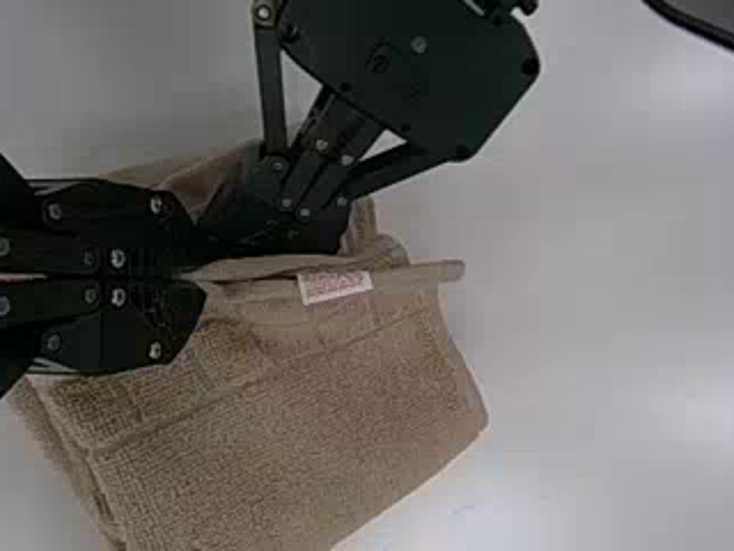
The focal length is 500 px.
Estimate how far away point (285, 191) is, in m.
0.193
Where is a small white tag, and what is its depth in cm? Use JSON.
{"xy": [326, 288], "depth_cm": 19.9}
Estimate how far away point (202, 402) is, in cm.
21.8
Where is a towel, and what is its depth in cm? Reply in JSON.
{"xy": [248, 446], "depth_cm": 22.4}
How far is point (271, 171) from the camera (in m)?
0.188
